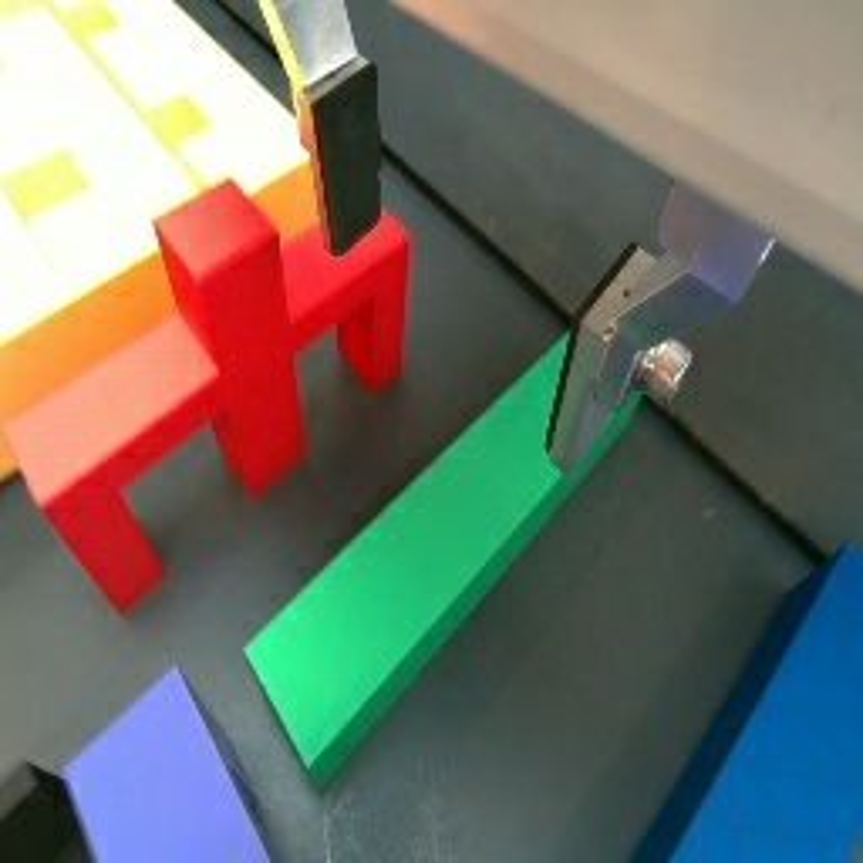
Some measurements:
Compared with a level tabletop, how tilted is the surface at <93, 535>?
90 degrees.
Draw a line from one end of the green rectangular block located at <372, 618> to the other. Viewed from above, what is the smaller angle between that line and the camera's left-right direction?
42 degrees.
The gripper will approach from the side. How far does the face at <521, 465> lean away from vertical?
90 degrees.
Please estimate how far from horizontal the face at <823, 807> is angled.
2 degrees.
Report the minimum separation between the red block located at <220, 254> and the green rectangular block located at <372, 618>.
2.1 inches.
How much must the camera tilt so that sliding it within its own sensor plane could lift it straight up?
54 degrees.
